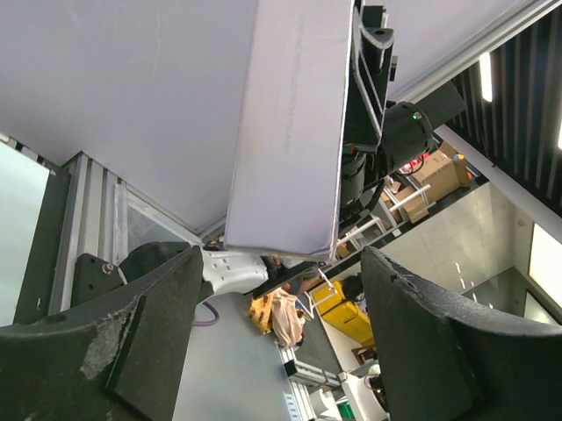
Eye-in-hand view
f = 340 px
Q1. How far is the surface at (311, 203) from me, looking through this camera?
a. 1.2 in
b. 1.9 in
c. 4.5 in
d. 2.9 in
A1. c.

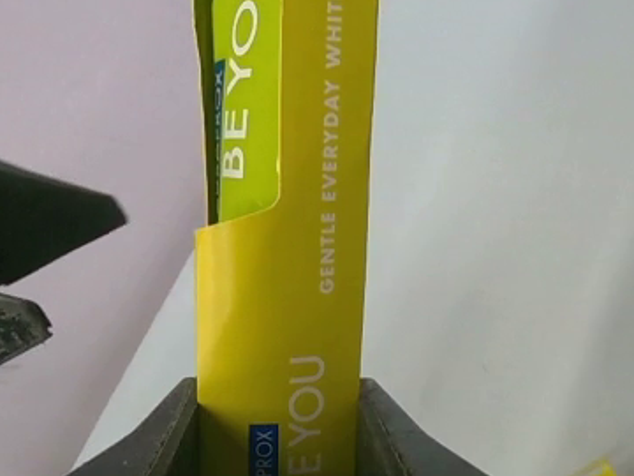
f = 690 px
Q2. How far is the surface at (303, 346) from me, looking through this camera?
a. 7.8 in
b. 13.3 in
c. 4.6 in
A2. c.

